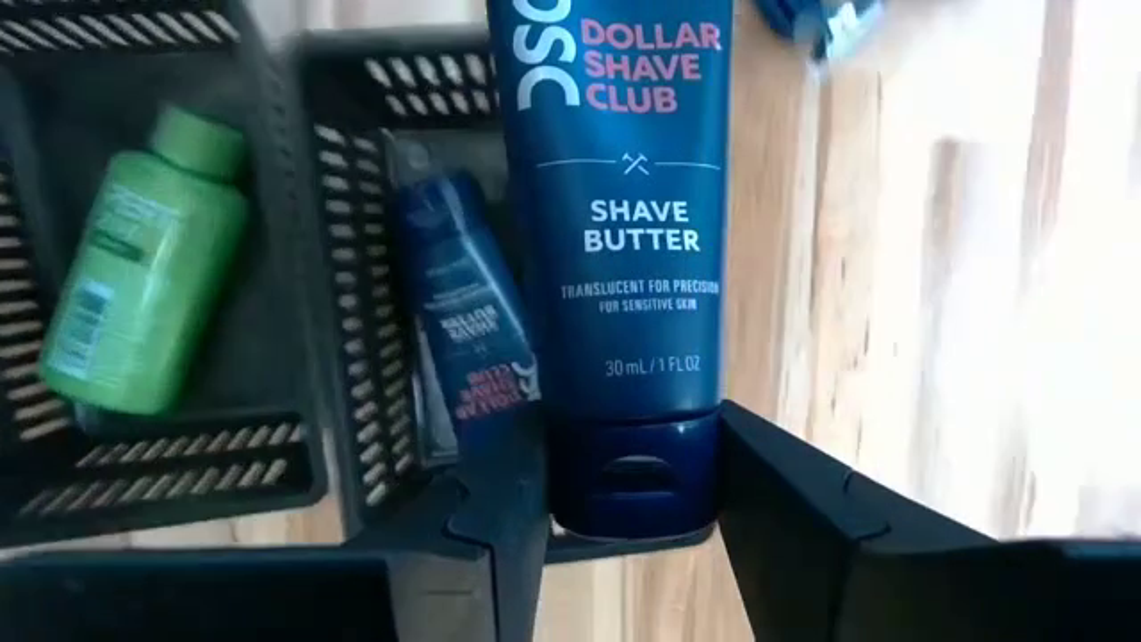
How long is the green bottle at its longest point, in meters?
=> 0.094 m
